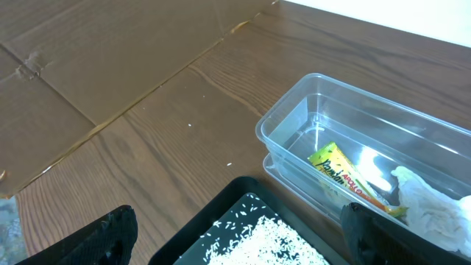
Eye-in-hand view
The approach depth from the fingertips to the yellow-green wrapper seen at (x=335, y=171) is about 0.207 m.
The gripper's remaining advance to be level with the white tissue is 0.131 m.
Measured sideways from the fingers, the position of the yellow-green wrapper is 0.138 m to the right.
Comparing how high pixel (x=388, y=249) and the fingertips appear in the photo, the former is lower.
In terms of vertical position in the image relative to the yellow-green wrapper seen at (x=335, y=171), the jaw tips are further down.
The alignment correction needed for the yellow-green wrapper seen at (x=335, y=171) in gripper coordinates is 0.138 m to the right and 0.124 m down.
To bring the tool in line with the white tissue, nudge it right.
